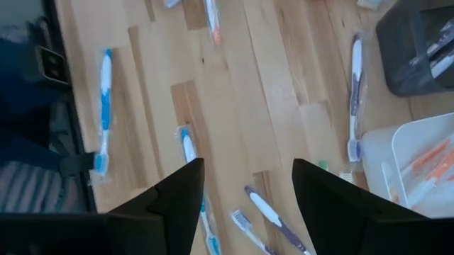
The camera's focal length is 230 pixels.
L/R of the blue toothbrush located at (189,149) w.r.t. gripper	left
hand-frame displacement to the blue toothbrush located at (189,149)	left: 65 mm; down: 87 mm; forward: 199 mm
